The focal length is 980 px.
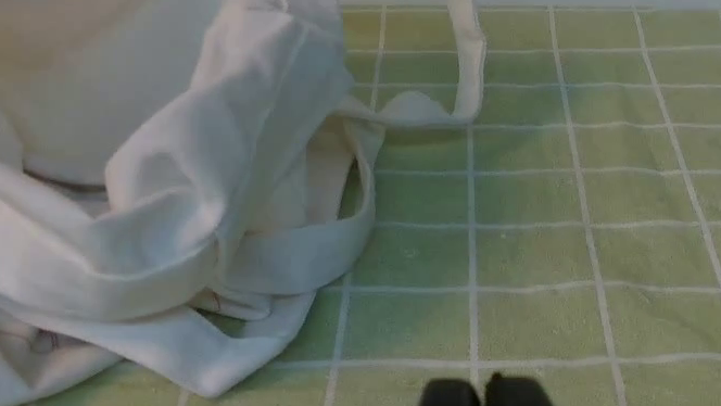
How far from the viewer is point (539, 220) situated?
0.41 meters

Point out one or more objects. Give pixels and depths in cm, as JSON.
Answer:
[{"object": "crumpled white bag", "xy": [60, 124], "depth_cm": 37.6}]

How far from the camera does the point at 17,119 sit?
0.36m

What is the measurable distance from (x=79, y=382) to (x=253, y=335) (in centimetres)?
5.8

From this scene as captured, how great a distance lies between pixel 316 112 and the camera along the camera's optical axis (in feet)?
1.13

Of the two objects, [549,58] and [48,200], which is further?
[549,58]

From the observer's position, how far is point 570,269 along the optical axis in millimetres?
385

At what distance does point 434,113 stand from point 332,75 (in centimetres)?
13.5

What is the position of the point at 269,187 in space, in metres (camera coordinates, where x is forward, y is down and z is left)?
(0.338, -0.005, 0.031)

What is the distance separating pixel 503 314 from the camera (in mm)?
364

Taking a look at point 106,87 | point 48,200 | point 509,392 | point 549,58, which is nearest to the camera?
point 509,392

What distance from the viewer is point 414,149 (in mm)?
459

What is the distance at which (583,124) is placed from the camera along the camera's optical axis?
47.8 centimetres

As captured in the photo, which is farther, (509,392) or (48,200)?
(48,200)

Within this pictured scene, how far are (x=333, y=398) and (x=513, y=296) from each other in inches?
3.30

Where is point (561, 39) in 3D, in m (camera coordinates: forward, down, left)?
(0.551, -0.093, -0.114)

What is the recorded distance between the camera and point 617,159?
452 millimetres
